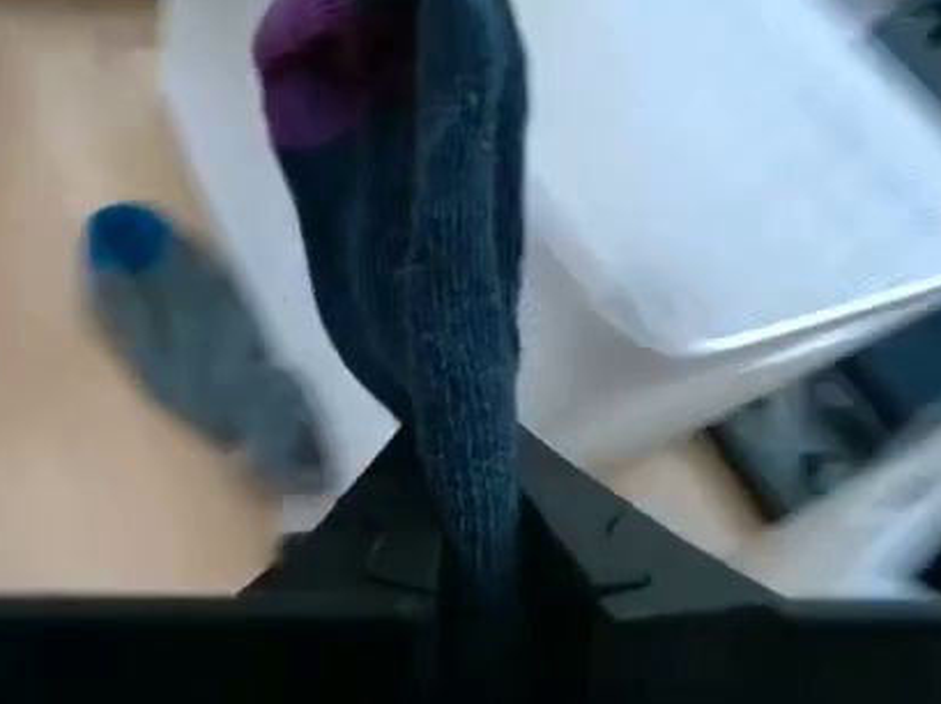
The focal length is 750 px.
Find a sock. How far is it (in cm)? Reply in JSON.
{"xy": [176, 320], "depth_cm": 35.8}
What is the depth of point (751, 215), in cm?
45.1
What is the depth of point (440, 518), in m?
0.074
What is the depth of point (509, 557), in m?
0.077
